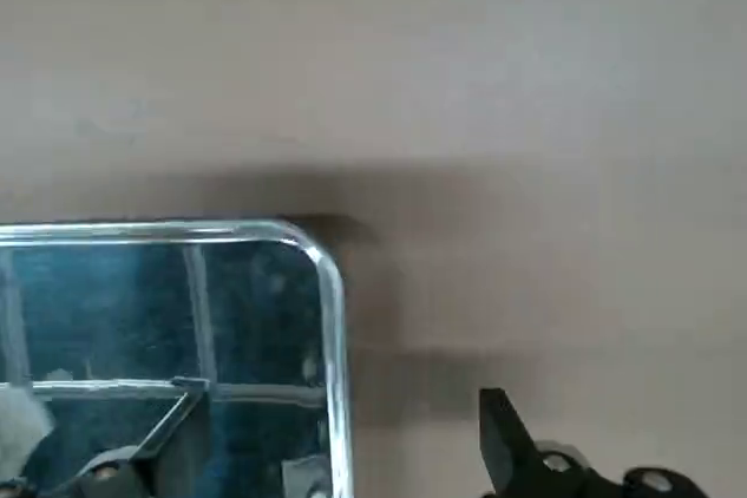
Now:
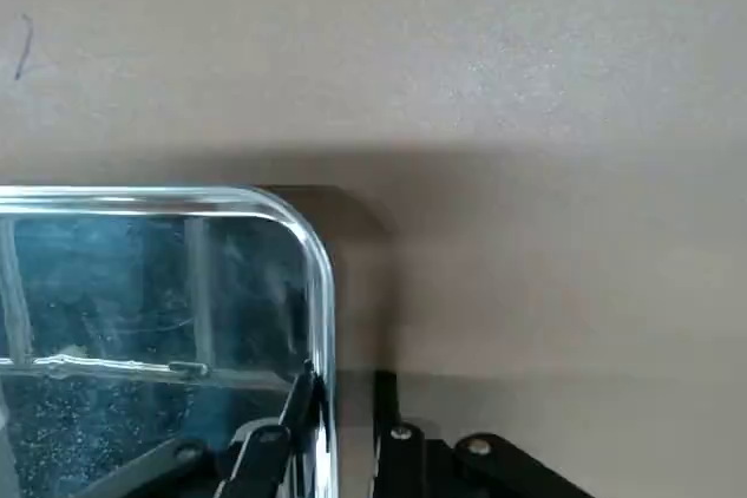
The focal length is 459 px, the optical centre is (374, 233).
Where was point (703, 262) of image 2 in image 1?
[646, 267]
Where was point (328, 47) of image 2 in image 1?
[330, 98]
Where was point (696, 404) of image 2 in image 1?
[647, 385]
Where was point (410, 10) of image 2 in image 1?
[397, 67]
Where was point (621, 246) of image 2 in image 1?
[578, 255]
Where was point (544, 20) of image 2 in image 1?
[507, 74]
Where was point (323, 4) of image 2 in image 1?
[325, 63]
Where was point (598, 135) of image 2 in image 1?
[555, 165]
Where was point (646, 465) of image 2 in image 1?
[608, 440]
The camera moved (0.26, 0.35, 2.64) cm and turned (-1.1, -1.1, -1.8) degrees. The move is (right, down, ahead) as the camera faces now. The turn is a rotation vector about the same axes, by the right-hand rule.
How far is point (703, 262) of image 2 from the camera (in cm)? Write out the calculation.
Match in image 1: (646, 267)
Lens distortion: small
Corrected for the turn = (646, 267) rotated by (1.1, 1.1, 1.8) degrees = (657, 267)
Disparity in x = 657 - 703 = -46 px
Pixels from centre = 657 - 374 = 283 px
Depth = (focal length · move right - pixels from centre · move ahead) / disparity = (459 · 0.26 - 283 · 2.64) / (-46) = (119.34 - 747.12) / (-46) = -627.78 / (-46) = 13.6 cm
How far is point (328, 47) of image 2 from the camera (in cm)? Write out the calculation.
Match in image 1: (330, 98)
Lens distortion: small
Corrected for the turn = (330, 98) rotated by (1.1, 1.1, 1.8) degrees = (343, 87)
Disparity in y = 87 - 47 = 40 px
Pixels from centre = 87 - 233 = -146 px
Depth = (focal length · move down - pixels from centre · move ahead) / disparity = (459 · 0.35 - (-146) · 2.64) / 40 = (160.65 - (-385.44)) / 40 = 546.09 / 40 = 13.7 cm
